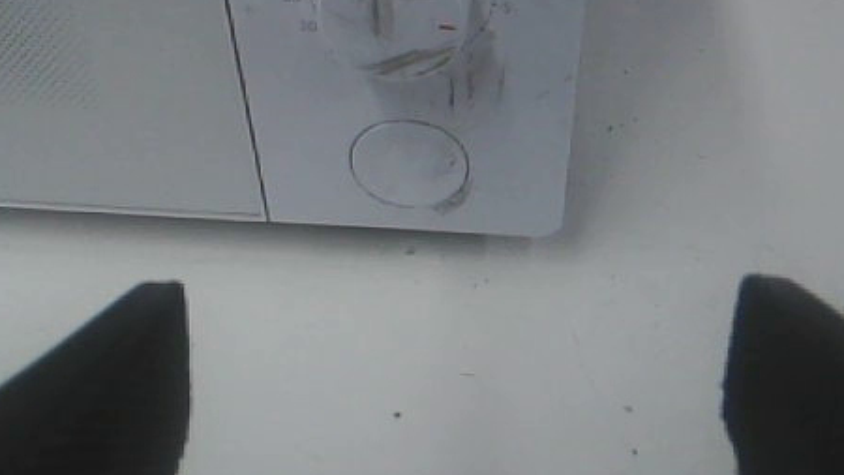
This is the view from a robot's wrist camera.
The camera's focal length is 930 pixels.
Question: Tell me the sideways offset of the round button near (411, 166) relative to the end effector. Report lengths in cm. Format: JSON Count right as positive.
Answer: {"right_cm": -1.1}

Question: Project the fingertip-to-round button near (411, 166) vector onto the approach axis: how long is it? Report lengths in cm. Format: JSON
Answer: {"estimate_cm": 15.3}

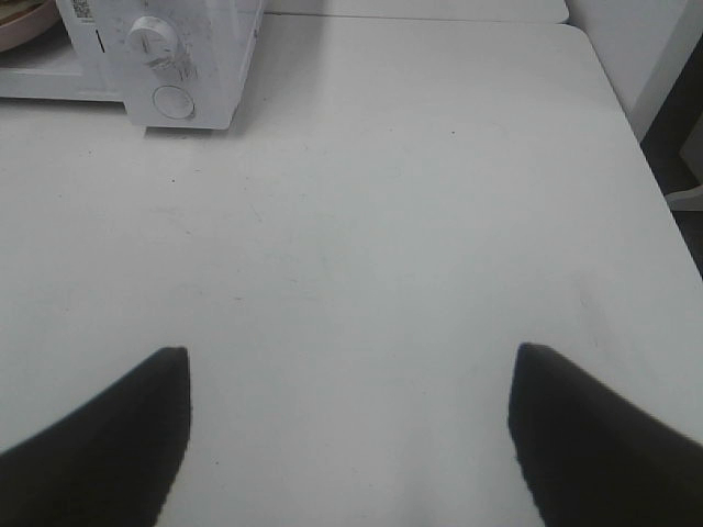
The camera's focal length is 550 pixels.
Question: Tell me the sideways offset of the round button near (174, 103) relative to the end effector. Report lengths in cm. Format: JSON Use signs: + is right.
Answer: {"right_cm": -15.2}

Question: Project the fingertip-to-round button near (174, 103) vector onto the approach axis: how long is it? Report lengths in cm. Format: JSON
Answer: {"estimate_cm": 41.2}

